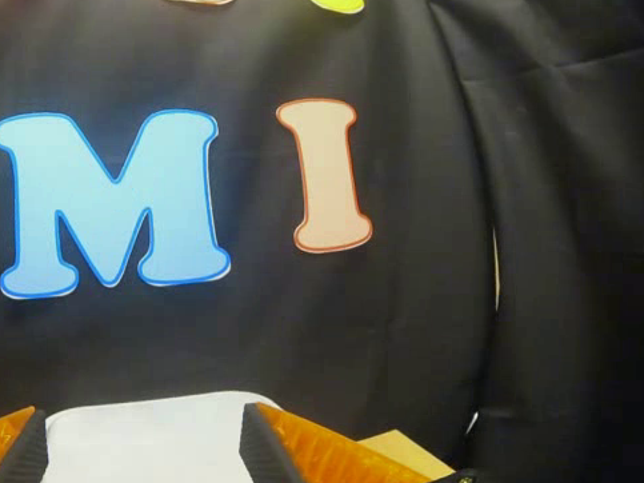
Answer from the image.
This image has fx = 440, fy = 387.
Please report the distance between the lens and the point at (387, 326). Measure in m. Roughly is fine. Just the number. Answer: 0.81
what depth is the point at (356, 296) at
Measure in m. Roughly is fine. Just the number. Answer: 0.77
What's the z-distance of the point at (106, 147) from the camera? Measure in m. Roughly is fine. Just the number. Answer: 0.53
